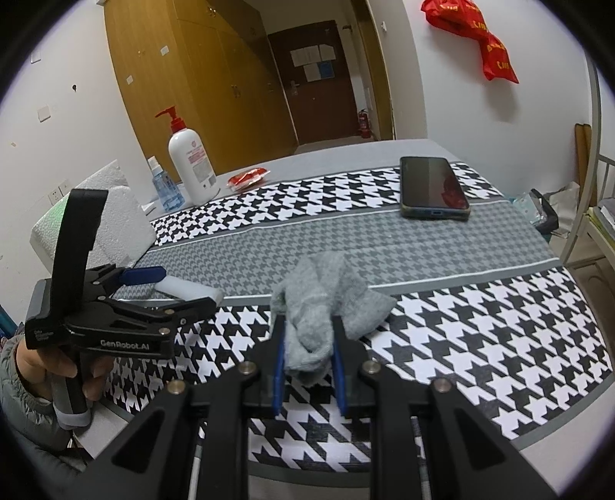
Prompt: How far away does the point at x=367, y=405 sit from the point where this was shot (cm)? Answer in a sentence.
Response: The point at x=367, y=405 appears at a camera distance of 6.3cm.

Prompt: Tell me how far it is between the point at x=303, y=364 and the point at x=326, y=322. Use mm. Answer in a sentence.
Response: The estimated distance from the point at x=326, y=322 to the point at x=303, y=364 is 22mm.

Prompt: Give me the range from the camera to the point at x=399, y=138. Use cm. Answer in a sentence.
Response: The estimated depth of the point at x=399, y=138 from the camera is 161.4cm.

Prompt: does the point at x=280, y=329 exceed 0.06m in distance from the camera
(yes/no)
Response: Yes

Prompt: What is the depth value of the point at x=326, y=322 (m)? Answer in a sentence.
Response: The camera sees the point at x=326, y=322 at a depth of 0.107m.

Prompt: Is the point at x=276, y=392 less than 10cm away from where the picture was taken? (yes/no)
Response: Yes

